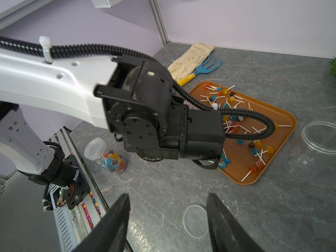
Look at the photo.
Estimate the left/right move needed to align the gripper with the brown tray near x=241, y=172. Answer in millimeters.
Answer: It's 167 mm to the right.
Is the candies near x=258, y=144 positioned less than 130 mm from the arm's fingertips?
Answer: no
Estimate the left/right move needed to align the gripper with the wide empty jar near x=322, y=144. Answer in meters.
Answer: That's 0.237 m to the right.
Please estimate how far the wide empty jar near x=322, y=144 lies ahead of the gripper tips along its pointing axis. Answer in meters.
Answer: 0.119 m.
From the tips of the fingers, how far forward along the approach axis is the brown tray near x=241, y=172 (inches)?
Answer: It's 7.0 in.
